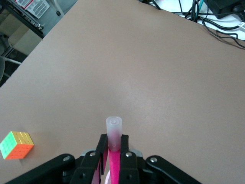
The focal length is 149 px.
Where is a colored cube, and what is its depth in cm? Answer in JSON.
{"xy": [16, 145], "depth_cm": 44.1}
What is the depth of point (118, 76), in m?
0.452
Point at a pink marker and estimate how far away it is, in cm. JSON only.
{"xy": [114, 147], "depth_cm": 15.4}
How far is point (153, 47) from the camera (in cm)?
43.9
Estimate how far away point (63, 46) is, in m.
0.608
